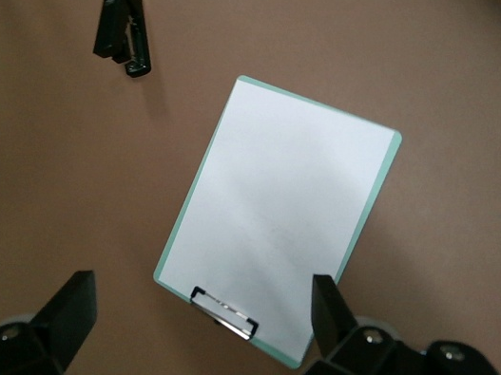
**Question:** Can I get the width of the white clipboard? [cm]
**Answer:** Approx. 21.9 cm

